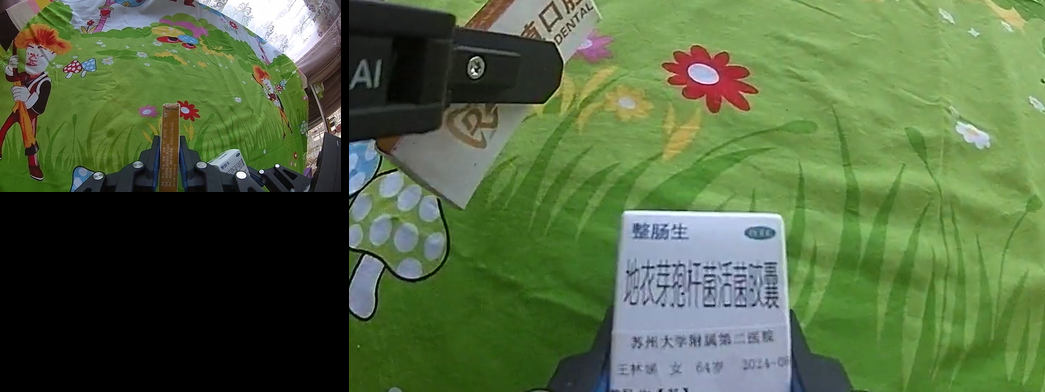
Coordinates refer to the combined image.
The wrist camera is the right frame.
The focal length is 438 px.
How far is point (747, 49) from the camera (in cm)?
18.8
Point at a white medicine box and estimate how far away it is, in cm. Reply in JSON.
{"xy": [700, 353], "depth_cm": 9.2}
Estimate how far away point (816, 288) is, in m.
0.141
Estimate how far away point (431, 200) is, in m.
0.144
